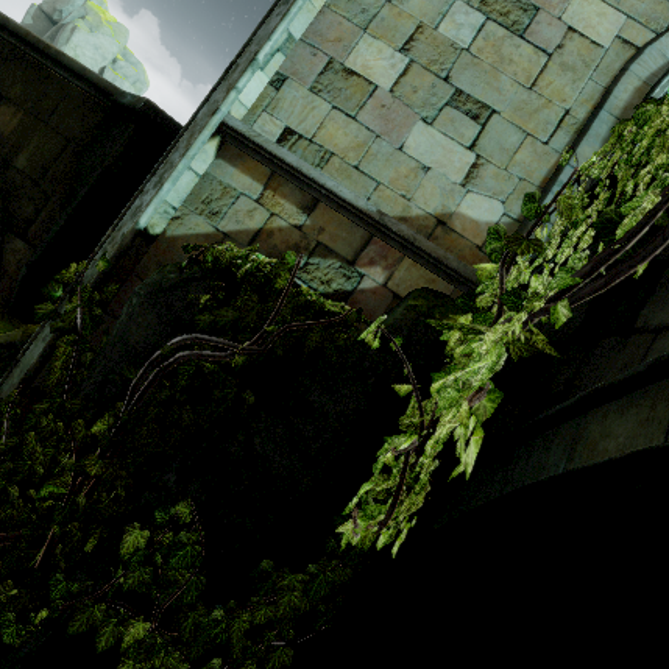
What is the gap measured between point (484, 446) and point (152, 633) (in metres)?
2.67

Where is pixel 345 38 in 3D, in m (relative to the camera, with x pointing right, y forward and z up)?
(0.13, 5.44, 3.32)

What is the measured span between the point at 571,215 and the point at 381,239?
101 inches

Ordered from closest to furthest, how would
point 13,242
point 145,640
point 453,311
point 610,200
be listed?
point 610,200, point 145,640, point 453,311, point 13,242

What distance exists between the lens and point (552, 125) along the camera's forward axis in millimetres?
5337

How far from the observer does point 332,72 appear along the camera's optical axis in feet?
17.8

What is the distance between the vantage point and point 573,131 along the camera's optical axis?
5328 mm

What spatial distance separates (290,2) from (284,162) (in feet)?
6.06

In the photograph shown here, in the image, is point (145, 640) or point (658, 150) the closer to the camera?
point (658, 150)

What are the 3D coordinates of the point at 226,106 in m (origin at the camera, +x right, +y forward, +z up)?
(-1.12, 5.20, 2.41)

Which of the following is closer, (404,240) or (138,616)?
(138,616)

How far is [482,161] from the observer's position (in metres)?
5.32

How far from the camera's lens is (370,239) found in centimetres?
529

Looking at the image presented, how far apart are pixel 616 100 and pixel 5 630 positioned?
24.5ft

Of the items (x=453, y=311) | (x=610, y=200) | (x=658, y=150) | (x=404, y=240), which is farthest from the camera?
(x=404, y=240)

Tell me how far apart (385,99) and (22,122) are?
243 inches

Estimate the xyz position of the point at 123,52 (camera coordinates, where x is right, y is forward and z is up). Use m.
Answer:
(-19.20, 45.57, 26.05)

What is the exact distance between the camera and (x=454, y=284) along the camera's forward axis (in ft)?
17.1

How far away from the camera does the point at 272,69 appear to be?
212 inches

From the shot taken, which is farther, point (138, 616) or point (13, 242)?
point (13, 242)

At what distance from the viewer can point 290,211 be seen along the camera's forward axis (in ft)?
17.5

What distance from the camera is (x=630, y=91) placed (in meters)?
5.29

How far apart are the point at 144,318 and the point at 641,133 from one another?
399cm
